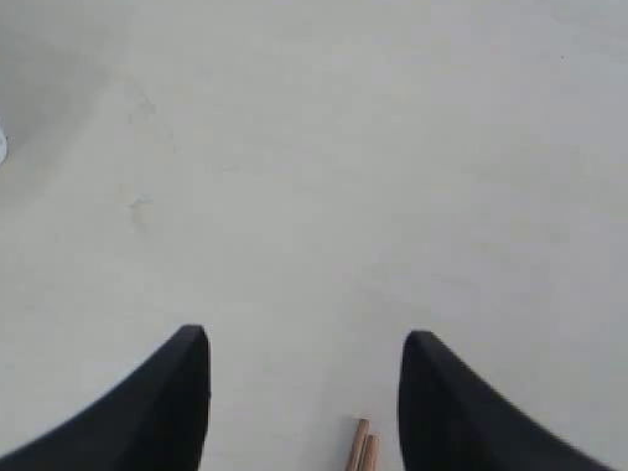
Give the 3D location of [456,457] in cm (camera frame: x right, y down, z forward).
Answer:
(2.0, 3.1, 8.8)

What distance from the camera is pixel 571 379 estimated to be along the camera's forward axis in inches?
12.54

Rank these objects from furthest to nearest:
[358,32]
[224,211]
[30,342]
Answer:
[358,32] > [224,211] > [30,342]

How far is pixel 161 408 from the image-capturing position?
8.5cm

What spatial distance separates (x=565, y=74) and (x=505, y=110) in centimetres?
5.1

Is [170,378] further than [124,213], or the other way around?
[124,213]

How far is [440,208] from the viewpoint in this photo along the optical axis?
0.344 metres

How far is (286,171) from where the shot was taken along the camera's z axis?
13.40 inches

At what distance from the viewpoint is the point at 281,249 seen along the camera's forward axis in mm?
323

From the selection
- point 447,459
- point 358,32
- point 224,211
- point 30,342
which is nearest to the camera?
point 447,459

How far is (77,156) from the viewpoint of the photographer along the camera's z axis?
0.327m

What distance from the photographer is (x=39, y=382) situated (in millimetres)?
283

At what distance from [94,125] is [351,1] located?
17.9 cm

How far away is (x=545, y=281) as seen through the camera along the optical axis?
0.336m

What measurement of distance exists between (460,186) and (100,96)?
211 mm

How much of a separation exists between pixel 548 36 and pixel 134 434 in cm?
39.7

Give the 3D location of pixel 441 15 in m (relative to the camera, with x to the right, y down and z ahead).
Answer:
(0.082, -0.142, 0.395)

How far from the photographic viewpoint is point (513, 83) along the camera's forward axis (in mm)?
382

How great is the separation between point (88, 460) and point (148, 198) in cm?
26.6

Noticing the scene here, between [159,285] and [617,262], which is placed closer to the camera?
[159,285]

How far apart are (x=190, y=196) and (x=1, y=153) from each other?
0.100m

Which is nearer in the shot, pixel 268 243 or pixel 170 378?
pixel 170 378

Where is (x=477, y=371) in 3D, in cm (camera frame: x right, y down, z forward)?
(8.2, 6.8, 31.4)
